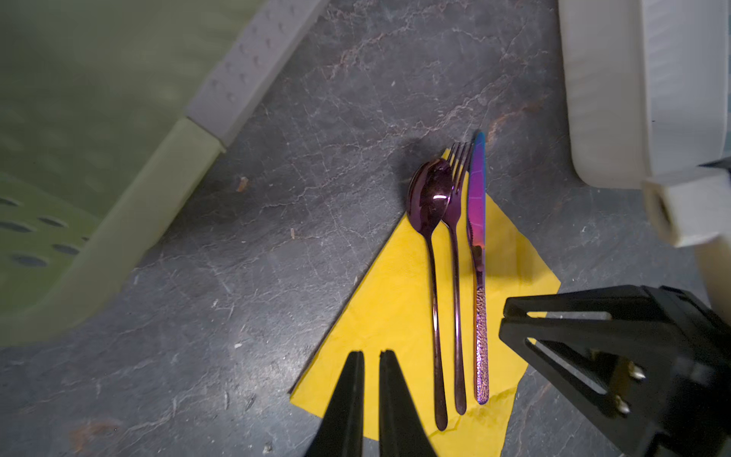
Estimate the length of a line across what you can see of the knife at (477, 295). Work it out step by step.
Real span ≈ 21.9 cm
Opposite edges: (475, 137), (479, 403)
Apparent span = √((479 - 475)² + (403 - 137)²) = 266 px
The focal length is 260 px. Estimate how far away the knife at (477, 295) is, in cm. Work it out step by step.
Depth = focal length · real span / apparent span = 260 · 21.9 / 266 = 21.4 cm
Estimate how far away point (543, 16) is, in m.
0.24
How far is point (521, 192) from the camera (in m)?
0.24
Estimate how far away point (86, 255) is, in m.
0.06
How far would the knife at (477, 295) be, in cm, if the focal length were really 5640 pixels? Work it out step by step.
Depth = focal length · real span / apparent span = 5640 · 21.9 / 266 = 464.3 cm
